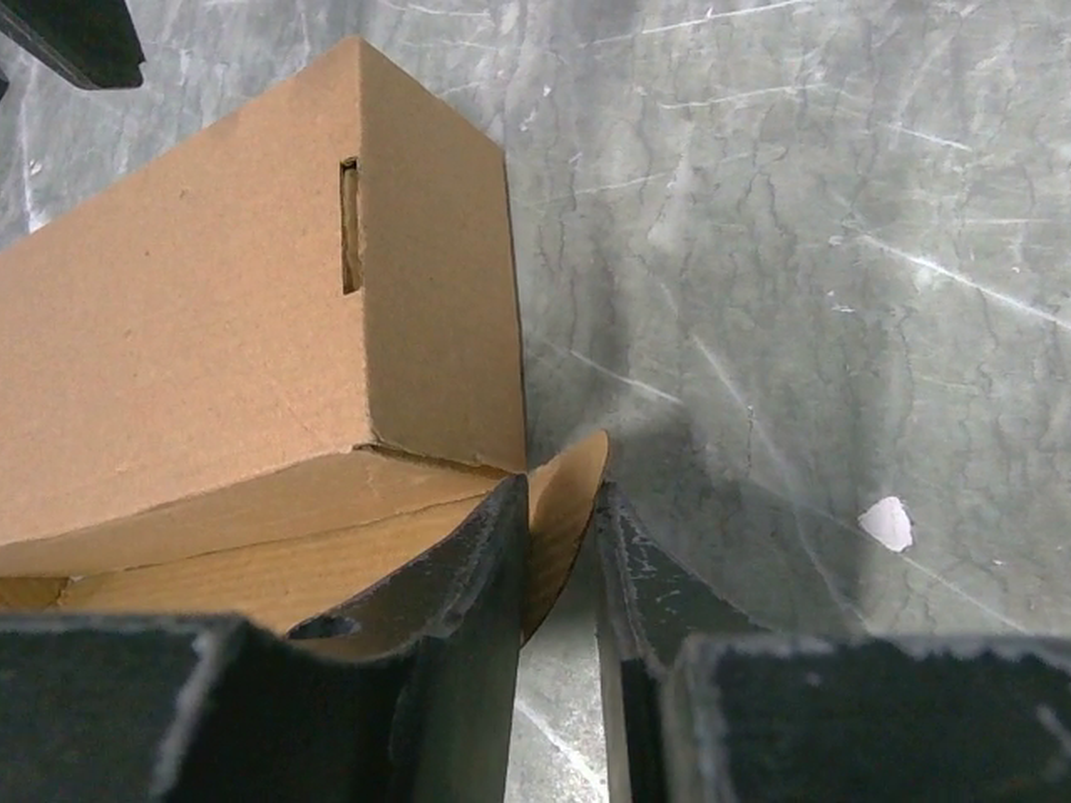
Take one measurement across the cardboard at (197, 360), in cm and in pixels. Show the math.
True size ≈ 11.2 cm
Edges: (97, 197), (320, 560)
Size in pixels = √((320 - 97)² + (560 - 197)²) = 426 px
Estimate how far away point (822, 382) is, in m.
0.15
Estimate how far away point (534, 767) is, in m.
0.16
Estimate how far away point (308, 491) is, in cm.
15.2
